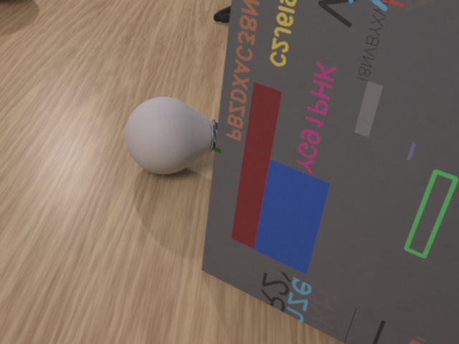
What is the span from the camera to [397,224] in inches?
5.51

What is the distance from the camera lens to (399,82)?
12.4 centimetres

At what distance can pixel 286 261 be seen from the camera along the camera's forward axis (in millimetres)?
165

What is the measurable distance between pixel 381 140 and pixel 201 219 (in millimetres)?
94

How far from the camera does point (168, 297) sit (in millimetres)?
176

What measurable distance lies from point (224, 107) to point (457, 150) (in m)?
0.060

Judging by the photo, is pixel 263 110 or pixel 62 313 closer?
pixel 263 110

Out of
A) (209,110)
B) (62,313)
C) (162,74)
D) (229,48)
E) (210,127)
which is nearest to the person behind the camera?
(229,48)

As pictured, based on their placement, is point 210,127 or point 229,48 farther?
point 210,127

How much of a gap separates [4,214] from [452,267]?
150 mm

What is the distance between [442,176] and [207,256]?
0.082 meters

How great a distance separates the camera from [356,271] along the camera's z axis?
153 millimetres

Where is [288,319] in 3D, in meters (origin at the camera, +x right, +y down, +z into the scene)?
(0.019, 0.046, 0.174)

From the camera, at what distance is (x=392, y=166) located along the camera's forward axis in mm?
133

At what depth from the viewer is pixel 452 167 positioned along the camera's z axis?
4.96 inches

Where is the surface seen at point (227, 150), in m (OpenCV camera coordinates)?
(-0.001, -0.006, 0.158)

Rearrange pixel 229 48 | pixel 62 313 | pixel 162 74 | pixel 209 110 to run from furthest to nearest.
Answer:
pixel 162 74 > pixel 209 110 > pixel 62 313 > pixel 229 48

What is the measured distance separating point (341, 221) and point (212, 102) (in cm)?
15.6

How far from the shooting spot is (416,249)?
0.140m

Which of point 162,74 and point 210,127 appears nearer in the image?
point 210,127

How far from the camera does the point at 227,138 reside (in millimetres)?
156

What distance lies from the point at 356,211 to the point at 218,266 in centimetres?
5.6

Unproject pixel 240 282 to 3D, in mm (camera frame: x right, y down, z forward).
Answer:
(4, 36, 179)
